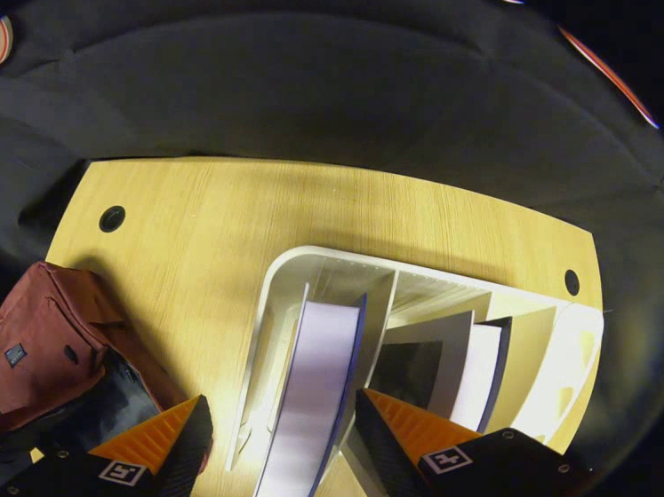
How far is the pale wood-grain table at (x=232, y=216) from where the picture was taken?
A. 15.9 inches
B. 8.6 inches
A.
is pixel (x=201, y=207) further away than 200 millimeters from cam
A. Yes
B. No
A.
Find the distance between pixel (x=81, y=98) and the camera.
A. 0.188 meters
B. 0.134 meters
A.
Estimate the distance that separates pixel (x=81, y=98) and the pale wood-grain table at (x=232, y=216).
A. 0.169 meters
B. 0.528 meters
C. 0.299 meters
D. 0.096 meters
C.
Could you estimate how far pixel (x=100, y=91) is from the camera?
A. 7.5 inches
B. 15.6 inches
A.
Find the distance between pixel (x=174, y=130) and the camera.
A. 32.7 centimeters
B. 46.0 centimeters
A.
